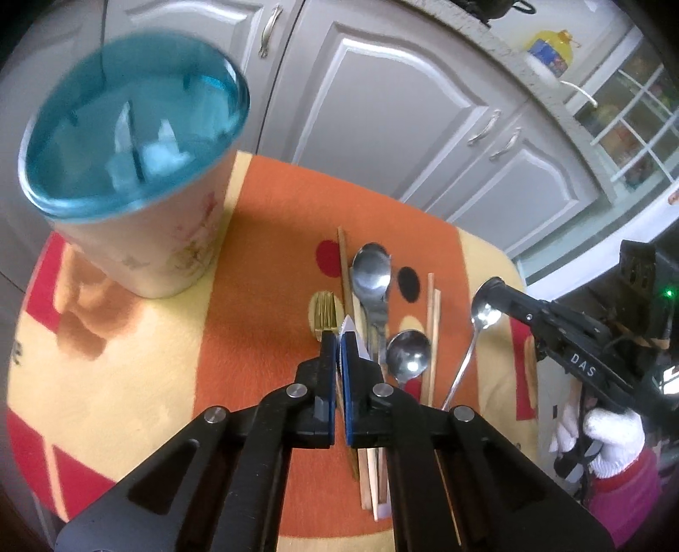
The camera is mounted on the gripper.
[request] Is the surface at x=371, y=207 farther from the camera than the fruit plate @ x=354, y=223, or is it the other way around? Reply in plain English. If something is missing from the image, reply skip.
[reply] skip
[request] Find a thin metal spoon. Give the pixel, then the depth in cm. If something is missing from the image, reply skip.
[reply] x=485, y=316, 18.7cm
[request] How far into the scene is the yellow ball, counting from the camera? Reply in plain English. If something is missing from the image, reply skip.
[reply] skip
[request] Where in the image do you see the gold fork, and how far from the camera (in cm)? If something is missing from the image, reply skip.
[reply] x=324, y=312, 19.8cm
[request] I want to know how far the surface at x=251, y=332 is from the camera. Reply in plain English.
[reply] Looks like 17.1cm.
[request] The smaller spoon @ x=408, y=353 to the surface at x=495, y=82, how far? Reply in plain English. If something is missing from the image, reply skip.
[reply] roughly 49.3cm
